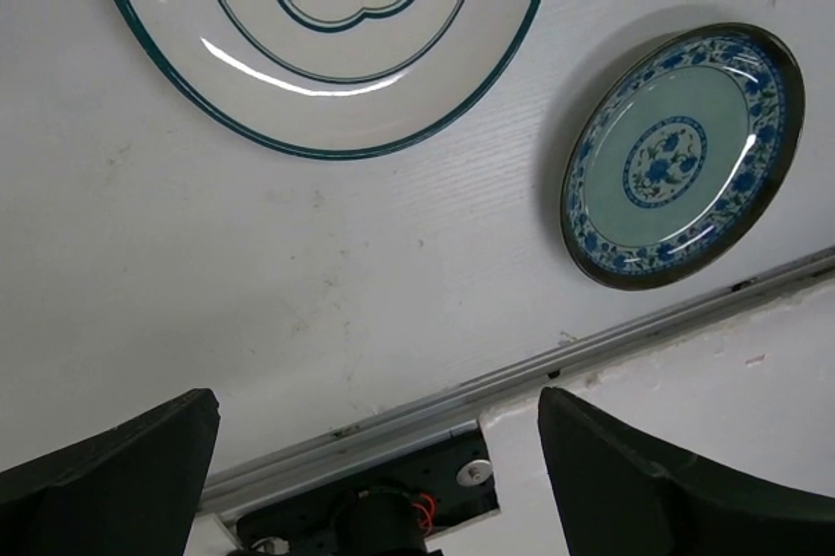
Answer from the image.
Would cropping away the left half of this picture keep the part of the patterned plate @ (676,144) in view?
yes
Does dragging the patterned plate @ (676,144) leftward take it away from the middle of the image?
no
